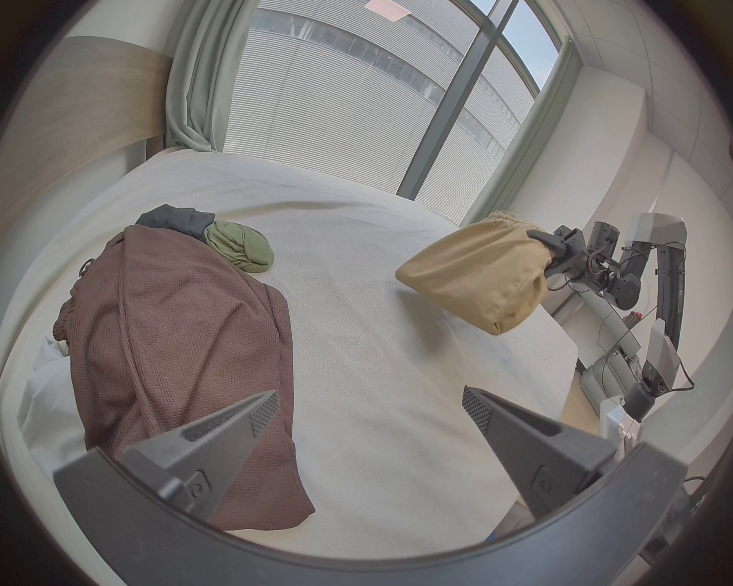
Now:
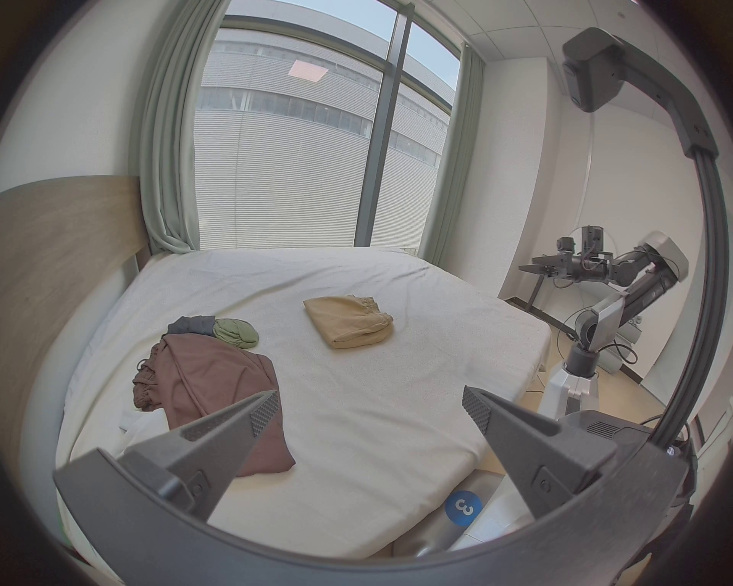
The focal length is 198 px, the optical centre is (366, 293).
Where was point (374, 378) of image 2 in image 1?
[434, 363]
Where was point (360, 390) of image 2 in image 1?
[418, 379]
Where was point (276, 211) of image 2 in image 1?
[322, 130]
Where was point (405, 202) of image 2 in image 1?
[464, 166]
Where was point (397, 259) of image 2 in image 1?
[445, 223]
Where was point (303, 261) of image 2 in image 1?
[343, 189]
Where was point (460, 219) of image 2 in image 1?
[513, 206]
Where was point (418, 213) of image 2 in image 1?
[474, 183]
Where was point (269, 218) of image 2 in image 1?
[312, 134]
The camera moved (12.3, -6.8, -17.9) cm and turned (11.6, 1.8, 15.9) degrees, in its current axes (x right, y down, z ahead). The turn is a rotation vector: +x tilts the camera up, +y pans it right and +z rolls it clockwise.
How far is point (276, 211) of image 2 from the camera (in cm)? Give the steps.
Match in image 1: (322, 130)
Lens distortion: too large to triangulate
Depth by eye ≈ 130.8 cm
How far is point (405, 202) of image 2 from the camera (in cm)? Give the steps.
Match in image 1: (464, 166)
Lens distortion: too large to triangulate
Depth by eye ≈ 180.4 cm
